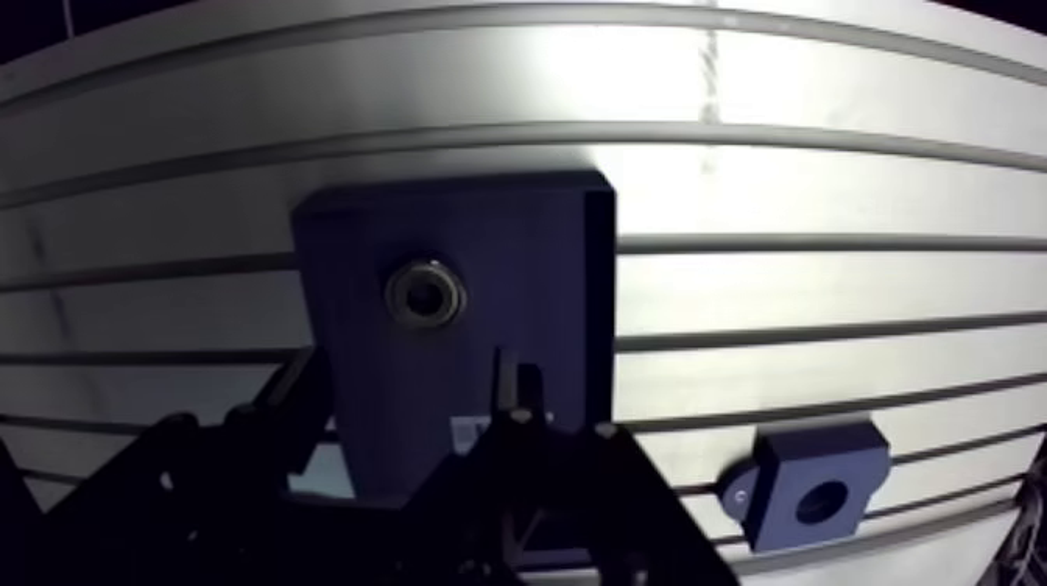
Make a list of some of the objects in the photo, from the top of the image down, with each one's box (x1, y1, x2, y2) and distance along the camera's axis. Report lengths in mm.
1. blue block with hole: [293, 171, 615, 503], 252 mm
2. metal ring: [385, 259, 467, 329], 255 mm
3. blue block with hole: [720, 421, 891, 553], 294 mm

